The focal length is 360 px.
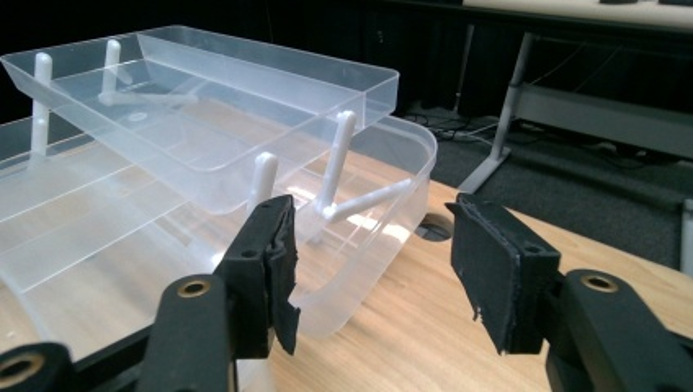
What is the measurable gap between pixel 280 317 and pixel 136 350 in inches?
1.10

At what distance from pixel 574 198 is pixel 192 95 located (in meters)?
1.592

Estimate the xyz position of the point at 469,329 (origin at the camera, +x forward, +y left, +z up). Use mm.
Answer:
(308, -108, -116)

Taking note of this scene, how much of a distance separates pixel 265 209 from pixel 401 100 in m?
2.038

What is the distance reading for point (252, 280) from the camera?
7.2 cm

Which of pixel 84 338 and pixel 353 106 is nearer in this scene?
pixel 353 106

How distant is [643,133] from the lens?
1.336 metres

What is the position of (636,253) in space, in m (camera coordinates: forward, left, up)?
(1.238, -1.020, -0.204)

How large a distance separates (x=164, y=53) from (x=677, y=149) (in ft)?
5.533

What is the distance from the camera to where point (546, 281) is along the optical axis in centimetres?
7.1

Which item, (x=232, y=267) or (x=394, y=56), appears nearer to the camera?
(x=232, y=267)

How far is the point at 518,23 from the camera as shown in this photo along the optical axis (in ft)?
3.059

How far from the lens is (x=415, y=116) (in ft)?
6.850

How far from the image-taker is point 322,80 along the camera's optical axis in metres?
0.269

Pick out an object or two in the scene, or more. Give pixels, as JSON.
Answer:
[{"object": "raised tray", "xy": [205, 106]}]

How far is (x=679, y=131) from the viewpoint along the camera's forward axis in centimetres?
126.5

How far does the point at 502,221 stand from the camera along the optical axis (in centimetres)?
8.3

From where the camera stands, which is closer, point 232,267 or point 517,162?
point 232,267
